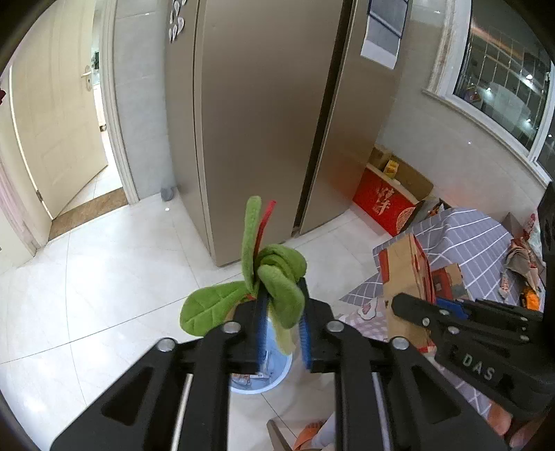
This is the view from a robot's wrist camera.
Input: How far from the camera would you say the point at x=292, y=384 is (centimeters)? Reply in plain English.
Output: From the lens, the point at x=292, y=384 is about 64.2 cm away.
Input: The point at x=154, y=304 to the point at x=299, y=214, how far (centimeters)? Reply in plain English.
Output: A string stretched from the point at x=154, y=304 to the point at x=299, y=214 would measure 82.6 cm.
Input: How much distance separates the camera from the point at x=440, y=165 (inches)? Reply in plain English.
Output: The point at x=440, y=165 is at a depth of 40.3 in.
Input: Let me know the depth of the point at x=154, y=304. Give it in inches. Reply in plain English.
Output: In this image, the depth of the point at x=154, y=304 is roughly 30.6 in.
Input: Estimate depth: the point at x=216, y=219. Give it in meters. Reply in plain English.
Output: Looking through the camera, the point at x=216, y=219 is about 0.748 m away.
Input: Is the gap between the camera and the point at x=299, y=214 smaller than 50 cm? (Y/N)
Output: N
